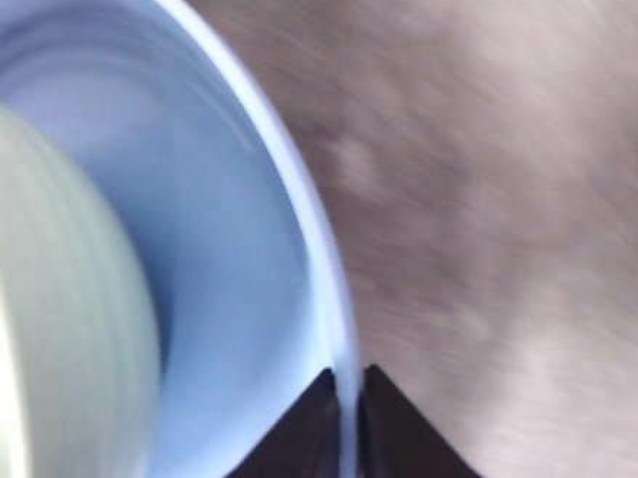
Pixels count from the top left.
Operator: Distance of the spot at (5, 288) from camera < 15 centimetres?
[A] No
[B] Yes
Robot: [B]
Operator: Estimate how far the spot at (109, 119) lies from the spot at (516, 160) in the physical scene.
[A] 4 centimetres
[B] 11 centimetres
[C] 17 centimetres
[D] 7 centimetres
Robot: [B]
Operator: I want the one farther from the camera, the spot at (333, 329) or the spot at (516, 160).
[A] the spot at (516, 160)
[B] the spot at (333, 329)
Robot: [A]
